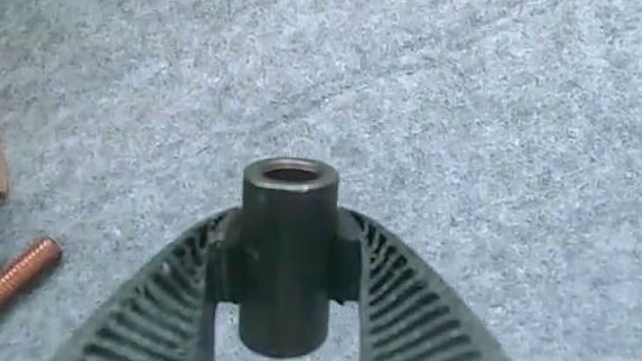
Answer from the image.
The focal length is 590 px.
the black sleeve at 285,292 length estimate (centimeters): 3.8
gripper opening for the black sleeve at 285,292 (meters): 0.022
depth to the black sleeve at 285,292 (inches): 4.5
